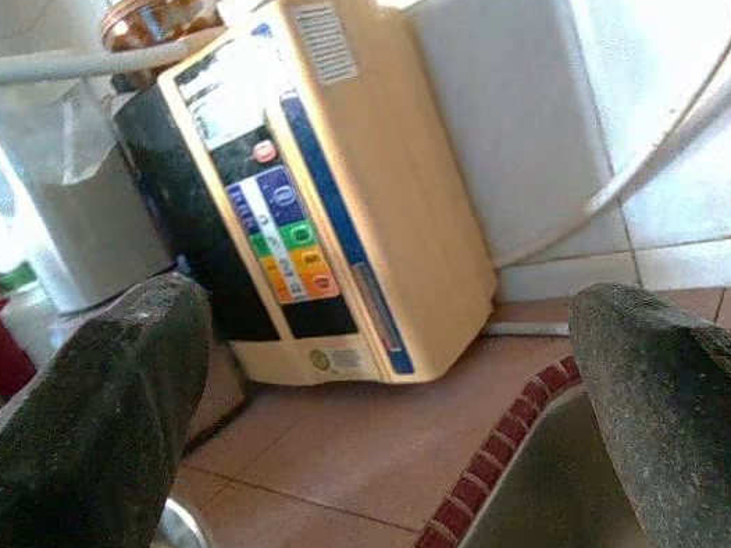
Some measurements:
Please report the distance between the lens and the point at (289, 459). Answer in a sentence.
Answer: The camera is separated from the point at (289, 459) by 0.407 m.
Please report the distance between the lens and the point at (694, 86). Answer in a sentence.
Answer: The camera is separated from the point at (694, 86) by 0.352 m.
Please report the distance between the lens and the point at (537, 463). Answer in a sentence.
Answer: The camera is separated from the point at (537, 463) by 0.343 m.
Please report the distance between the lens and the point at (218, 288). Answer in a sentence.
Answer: The camera is separated from the point at (218, 288) by 0.477 m.
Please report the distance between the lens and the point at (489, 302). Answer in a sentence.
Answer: The camera is separated from the point at (489, 302) by 0.459 m.
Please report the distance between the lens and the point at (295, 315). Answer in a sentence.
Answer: The camera is separated from the point at (295, 315) by 0.429 m.
